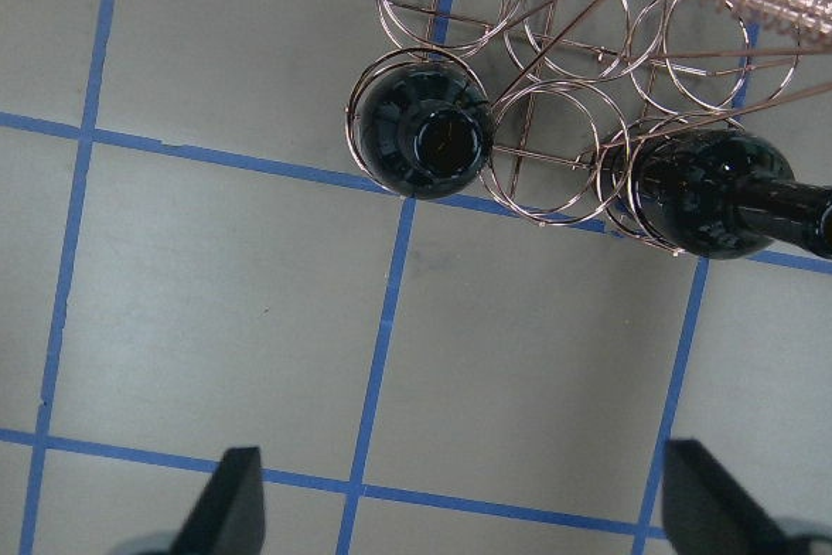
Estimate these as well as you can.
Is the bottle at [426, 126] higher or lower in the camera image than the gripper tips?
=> Higher
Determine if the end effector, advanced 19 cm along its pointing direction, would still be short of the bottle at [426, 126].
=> Nope
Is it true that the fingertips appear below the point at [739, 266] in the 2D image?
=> Yep
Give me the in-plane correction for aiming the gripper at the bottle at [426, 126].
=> 0.6 cm left, 8.4 cm up
